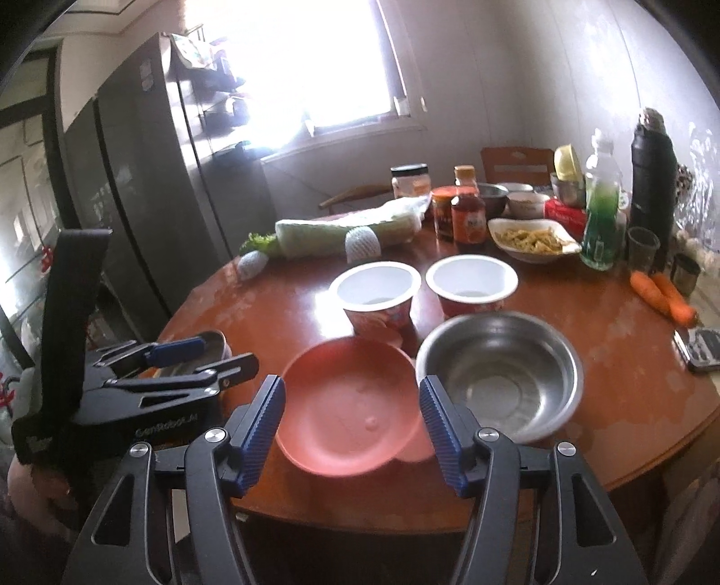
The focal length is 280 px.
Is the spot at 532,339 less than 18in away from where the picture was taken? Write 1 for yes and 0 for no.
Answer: 1
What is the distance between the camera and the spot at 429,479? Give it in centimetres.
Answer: 17.9
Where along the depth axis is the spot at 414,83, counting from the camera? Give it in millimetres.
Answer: 1059
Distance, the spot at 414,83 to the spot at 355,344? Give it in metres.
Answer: 1.452
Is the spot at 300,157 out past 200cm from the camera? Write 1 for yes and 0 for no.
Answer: 0
